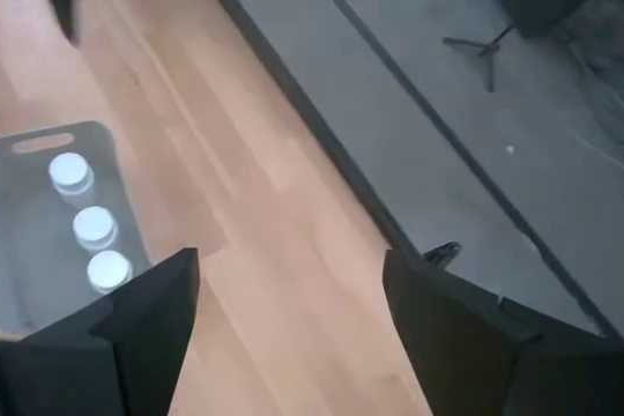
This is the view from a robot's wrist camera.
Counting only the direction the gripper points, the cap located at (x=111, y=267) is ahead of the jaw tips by 9 inches.
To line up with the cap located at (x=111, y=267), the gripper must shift left.
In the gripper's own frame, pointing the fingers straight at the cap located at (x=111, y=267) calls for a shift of 6 inches left and 5 inches down.
